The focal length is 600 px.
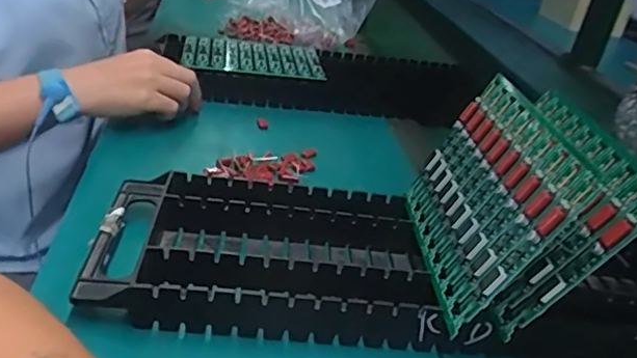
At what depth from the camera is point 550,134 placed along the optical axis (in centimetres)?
36.2

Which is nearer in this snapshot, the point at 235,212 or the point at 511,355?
the point at 511,355

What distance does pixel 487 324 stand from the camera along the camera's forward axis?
1.199 feet

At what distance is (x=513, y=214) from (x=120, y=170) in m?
0.35

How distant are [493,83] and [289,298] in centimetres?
23.6

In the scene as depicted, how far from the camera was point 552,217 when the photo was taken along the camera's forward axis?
0.32m

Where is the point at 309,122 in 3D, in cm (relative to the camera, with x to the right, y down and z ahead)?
(-1.0, -6.2, 66.5)

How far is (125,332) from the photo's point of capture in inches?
13.82

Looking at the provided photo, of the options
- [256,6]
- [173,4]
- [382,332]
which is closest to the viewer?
[382,332]

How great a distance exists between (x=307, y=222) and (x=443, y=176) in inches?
4.17

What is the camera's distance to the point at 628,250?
47.1 cm

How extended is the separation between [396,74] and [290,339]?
529mm

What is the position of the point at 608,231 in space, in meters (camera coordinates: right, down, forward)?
(0.157, 0.029, 0.325)

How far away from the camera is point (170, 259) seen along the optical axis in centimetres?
37.5

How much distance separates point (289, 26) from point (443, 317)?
591 mm

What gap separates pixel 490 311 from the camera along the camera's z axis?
14.30 inches

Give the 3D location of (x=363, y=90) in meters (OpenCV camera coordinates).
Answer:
(0.056, -0.110, 0.750)

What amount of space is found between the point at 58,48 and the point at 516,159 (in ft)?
1.53

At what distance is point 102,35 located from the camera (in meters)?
0.68

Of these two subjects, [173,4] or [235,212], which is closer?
[235,212]

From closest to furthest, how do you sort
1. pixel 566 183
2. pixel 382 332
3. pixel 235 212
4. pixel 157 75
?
pixel 566 183, pixel 382 332, pixel 235 212, pixel 157 75

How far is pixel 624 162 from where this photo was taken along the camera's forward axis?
13.83 inches

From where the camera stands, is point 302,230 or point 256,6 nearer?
point 302,230
